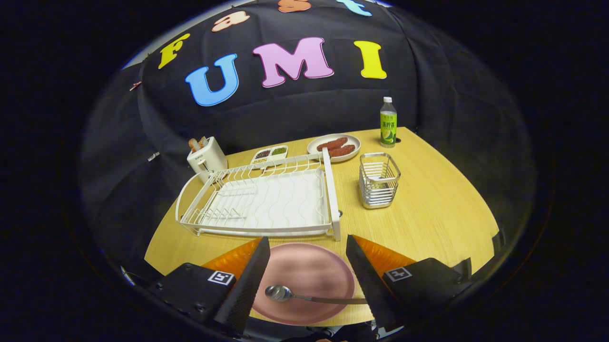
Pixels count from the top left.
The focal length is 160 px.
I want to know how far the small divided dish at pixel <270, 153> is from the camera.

634 mm.

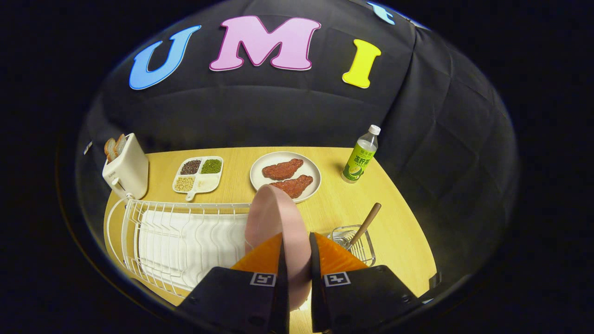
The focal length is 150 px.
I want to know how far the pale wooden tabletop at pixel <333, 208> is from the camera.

371 mm.

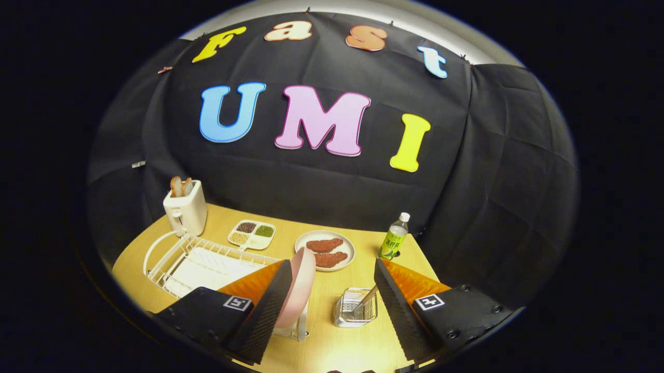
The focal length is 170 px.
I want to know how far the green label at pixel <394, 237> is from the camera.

452 mm.

